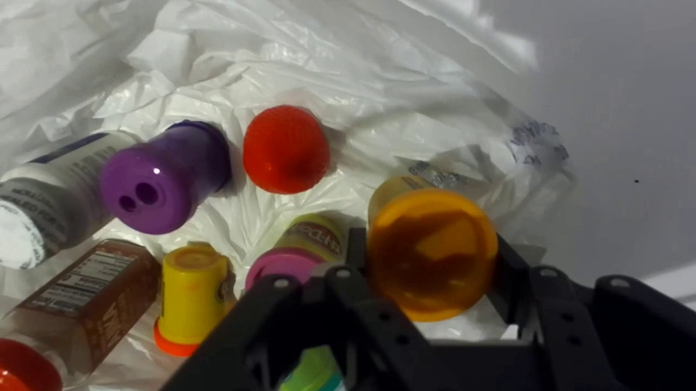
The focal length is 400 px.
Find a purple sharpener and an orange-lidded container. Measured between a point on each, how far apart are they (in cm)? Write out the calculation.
Purple sharpener: at (163, 179), depth ≈ 18.2 cm
Orange-lidded container: at (432, 255), depth ≈ 14.3 cm
Gap in the image plane ≈ 11.8 cm
Depth gap = 18.2 − 14.3 = 3.9 cm
Straight-line distance = √(gap in the image plane² + depth gap²) = √(11.8² + 3.9²) = 12.4 cm
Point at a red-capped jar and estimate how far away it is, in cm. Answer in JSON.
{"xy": [87, 310], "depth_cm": 22.1}
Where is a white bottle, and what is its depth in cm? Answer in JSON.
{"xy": [55, 196], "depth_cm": 18.2}
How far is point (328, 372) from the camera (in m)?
0.26
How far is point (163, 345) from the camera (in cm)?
24.8
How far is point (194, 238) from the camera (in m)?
0.26
